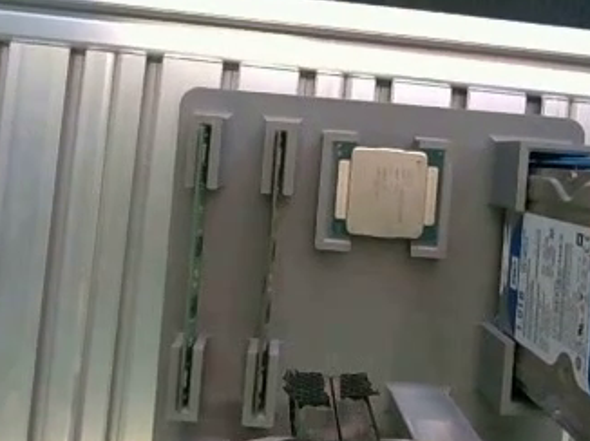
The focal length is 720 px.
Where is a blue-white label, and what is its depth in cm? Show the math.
Pixel: (558, 291)
Edge pixels: (553, 363), (563, 220)
Size in pixels = sqrt((563 - 553)^2 + (363 - 220)^2) = 143 px
Actual size ≈ 5.7 cm
Distance from the camera = focal length * actual size / size in pixels = 720 * 5.7 / 143 = 28.7 cm
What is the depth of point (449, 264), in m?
0.36
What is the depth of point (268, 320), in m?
0.36
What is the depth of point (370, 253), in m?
0.36
